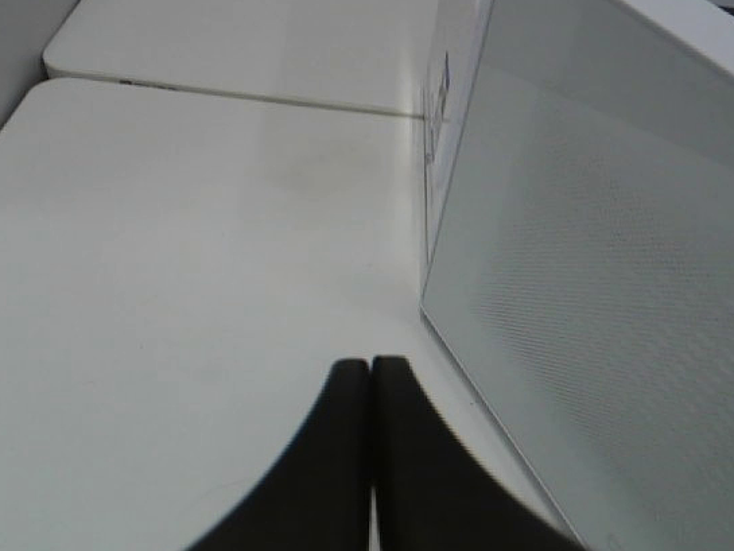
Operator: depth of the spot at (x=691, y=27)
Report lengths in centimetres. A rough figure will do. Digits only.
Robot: 21
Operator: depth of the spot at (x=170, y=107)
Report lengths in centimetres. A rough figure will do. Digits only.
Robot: 58
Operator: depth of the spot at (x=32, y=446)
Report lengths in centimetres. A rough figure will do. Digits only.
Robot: 36
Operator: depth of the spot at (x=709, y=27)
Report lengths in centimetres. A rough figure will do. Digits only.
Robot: 21
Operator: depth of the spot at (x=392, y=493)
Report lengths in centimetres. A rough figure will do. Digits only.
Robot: 8
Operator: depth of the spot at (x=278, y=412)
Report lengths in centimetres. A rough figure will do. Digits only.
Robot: 39
